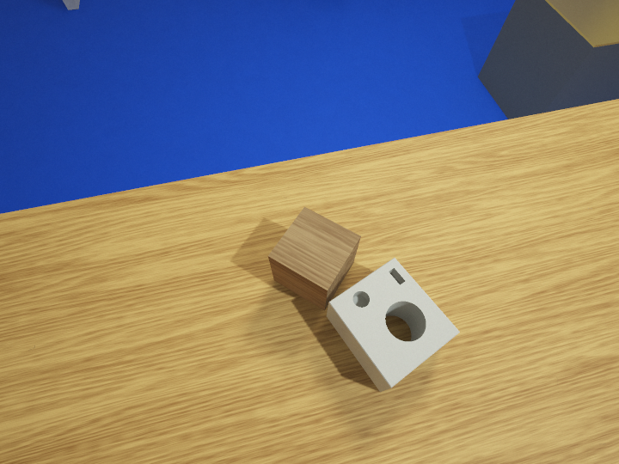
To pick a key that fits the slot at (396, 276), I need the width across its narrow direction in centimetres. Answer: 0.5 cm
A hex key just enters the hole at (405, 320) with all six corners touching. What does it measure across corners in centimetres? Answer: 2.6 cm
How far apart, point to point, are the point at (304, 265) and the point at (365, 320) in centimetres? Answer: 5.4 cm
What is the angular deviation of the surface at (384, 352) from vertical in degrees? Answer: 90°
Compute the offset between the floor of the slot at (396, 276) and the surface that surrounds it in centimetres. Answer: 0.9 cm
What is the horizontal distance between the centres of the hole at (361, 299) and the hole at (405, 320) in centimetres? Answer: 3.1 cm
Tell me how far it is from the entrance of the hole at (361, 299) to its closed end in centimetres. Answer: 0.9 cm
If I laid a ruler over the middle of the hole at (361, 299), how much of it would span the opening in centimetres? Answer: 1.1 cm
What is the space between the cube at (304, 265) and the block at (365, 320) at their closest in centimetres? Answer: 0.4 cm
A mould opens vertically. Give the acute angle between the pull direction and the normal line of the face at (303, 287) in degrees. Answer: 90°
